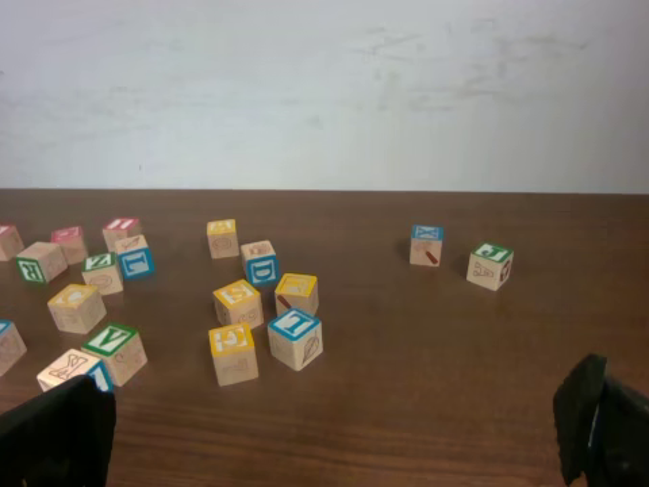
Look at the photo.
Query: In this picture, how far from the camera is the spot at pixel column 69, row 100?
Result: About 24 in.
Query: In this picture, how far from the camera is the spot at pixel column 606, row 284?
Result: About 16 in.
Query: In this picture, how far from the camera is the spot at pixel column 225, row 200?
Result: About 24 in.
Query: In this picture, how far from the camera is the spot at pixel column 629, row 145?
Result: About 22 in.
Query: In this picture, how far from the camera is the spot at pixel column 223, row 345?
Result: About 12 in.
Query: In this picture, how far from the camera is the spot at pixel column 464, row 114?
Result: About 22 in.
